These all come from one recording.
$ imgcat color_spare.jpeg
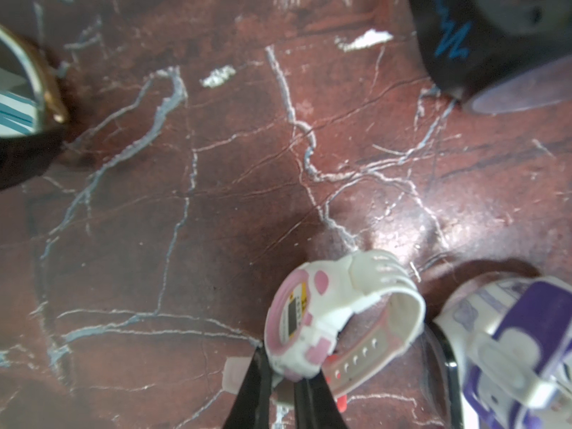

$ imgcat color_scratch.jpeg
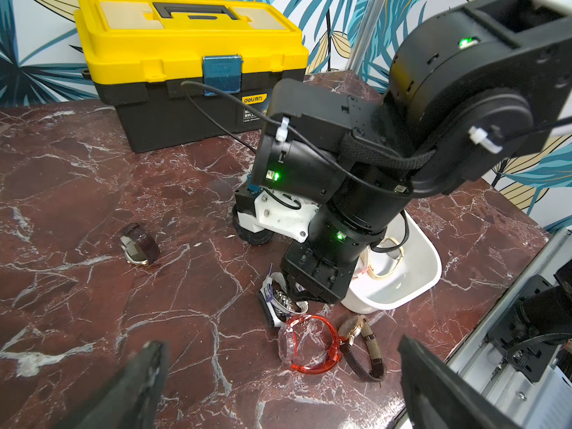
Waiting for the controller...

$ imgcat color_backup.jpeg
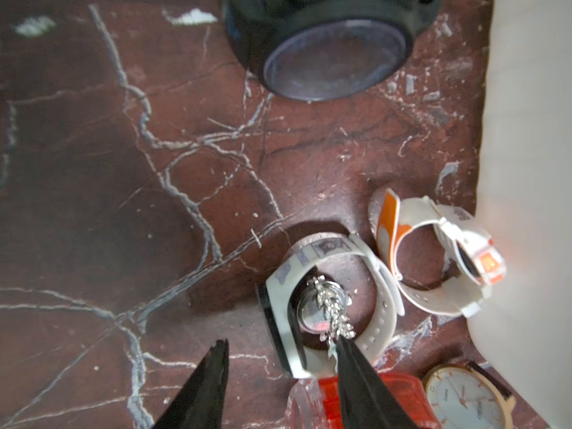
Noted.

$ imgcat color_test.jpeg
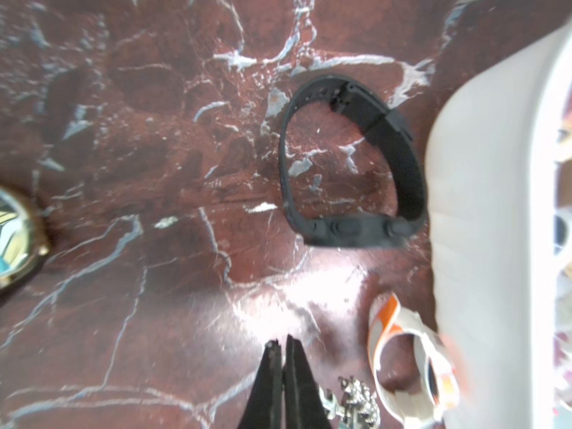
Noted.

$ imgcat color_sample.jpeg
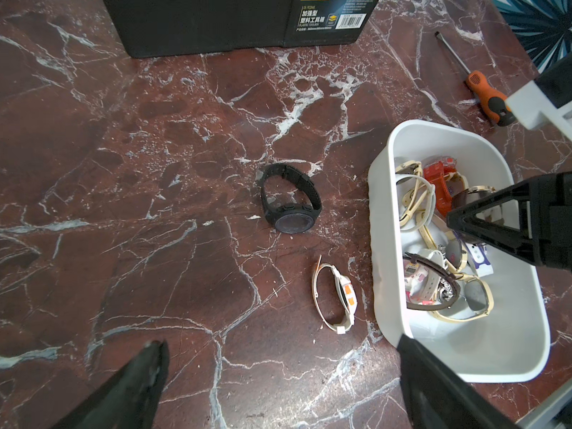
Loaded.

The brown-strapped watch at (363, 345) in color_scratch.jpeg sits three hundred twenty-seven millimetres from the camera.
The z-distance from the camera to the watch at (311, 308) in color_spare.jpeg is seventy-one millimetres.
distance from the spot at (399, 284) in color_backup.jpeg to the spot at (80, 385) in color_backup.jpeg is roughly one hundred fifty-four millimetres
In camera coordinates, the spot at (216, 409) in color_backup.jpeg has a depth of eighty-one millimetres.
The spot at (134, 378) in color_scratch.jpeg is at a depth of seventy-four millimetres.
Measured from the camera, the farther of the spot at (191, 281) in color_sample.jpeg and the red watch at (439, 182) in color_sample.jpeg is the red watch at (439, 182) in color_sample.jpeg.
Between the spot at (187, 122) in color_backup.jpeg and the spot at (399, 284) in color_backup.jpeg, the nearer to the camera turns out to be the spot at (187, 122) in color_backup.jpeg.
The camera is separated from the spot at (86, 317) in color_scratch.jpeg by two hundred seventy-nine millimetres.
